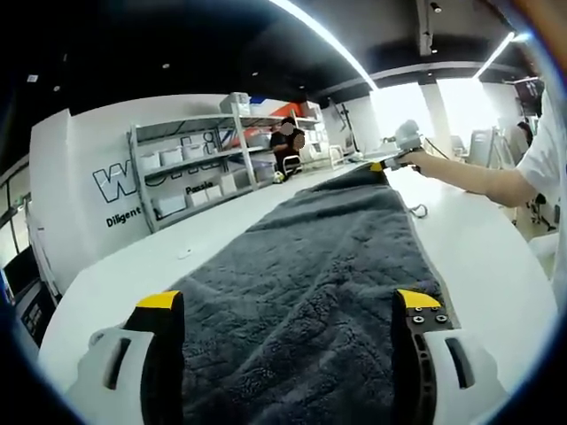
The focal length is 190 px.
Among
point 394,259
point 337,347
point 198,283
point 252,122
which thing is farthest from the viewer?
point 252,122

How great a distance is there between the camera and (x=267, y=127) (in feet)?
12.738

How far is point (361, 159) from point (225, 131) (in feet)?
8.032

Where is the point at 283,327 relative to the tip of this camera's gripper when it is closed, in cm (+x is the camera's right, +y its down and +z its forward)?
(0.0, 3.9, 0.1)

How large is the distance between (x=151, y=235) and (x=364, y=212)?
0.891m

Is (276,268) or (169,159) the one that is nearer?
(276,268)

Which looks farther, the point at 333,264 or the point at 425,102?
the point at 425,102

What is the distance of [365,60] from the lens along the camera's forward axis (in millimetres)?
3302

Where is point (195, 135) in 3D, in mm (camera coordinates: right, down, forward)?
(-1472, -1227, 2595)

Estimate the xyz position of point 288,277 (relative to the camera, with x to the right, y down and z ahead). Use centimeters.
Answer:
(0.2, 7.2, 19.9)

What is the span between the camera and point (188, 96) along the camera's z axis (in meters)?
2.431

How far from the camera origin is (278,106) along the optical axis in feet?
14.293

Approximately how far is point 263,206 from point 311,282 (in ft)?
1.650

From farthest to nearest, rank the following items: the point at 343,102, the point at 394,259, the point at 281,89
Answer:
the point at 343,102 > the point at 281,89 > the point at 394,259

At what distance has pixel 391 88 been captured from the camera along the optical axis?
4567mm

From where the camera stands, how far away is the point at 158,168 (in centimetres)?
173.2

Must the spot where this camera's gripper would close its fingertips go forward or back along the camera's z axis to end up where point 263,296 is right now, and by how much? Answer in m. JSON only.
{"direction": "forward", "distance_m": 0.052}

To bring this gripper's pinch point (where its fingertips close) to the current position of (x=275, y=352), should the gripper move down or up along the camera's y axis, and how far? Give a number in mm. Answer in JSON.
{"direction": "down", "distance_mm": 45}

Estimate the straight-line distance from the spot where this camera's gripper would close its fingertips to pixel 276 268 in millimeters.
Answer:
102

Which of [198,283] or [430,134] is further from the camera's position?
[430,134]

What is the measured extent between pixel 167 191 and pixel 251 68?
2.589m

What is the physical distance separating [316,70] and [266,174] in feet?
9.427

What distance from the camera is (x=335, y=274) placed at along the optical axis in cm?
17.4

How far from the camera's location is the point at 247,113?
2.746m

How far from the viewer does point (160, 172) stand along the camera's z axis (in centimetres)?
186.4

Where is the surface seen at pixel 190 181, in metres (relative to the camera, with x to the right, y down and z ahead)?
(-1.463, -0.468, 2.552)

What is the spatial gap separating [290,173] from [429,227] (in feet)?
4.394
